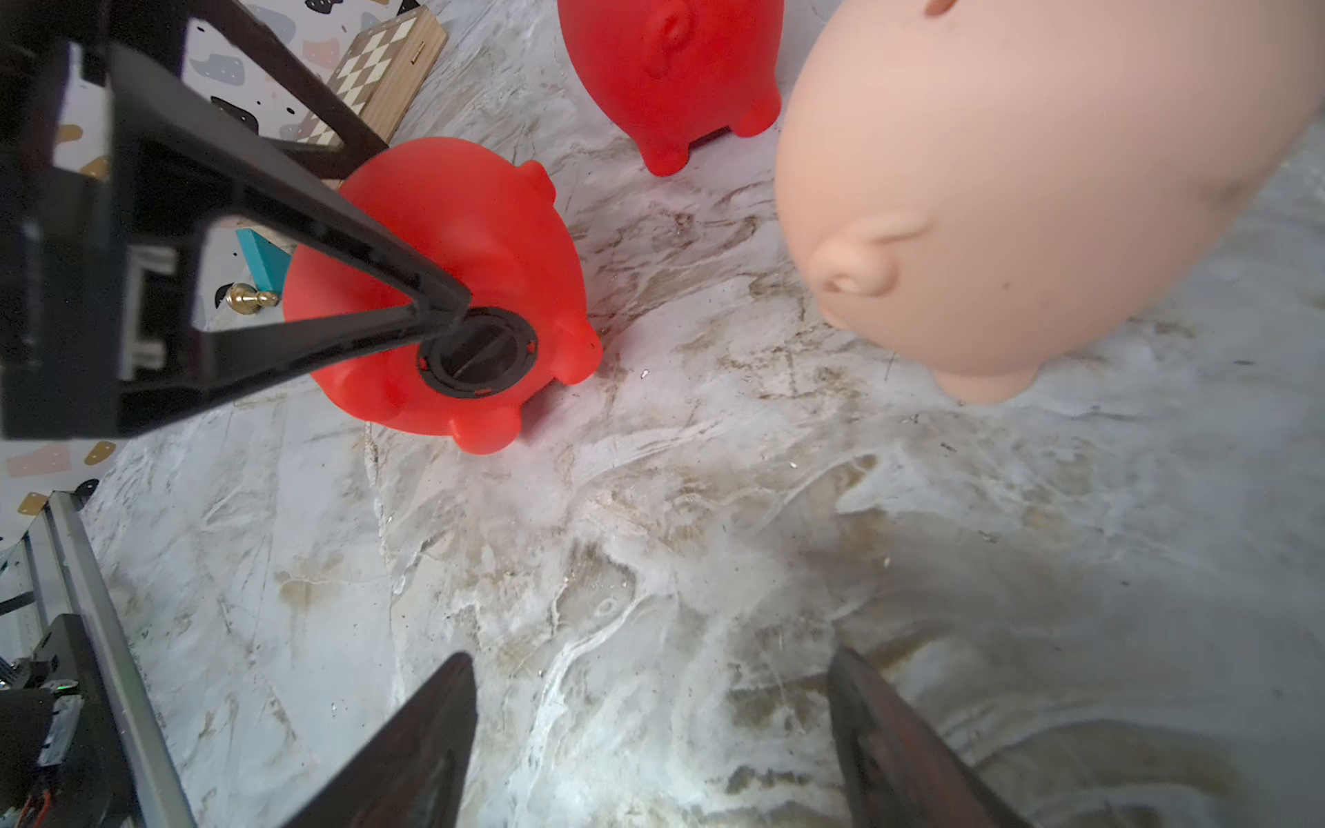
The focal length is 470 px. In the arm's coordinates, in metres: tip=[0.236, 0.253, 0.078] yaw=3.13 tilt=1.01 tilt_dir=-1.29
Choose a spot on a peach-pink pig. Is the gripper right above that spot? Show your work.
Peach-pink pig: pixel (1004, 180)
Going straight down, the gripper lands at: (741, 676)
Error right in the picture ≈ 0.078 m
Error up in the picture ≈ 0.074 m
Picture right, in the arm's axes = (cos(yaw), sin(yaw)) = (cos(3.13), sin(3.13)) = (-1.000, 0.012)
Picture up, in the arm's axes = (-sin(yaw), cos(yaw)) = (-0.012, -1.000)
Move = error right × picture right + error up × picture up = 0.078 × (-1.000, 0.012) + 0.074 × (-0.012, -1.000) = (-0.079, -0.073) m
Target = tip + move = (0.236, 0.253) + (-0.079, -0.073) = (0.157, 0.180) m
Length of the move = √((-0.079)² + (-0.073)²) = 0.108 m
Lined up (within 0.02 m)? 0.108 ≥ 0.02, so no
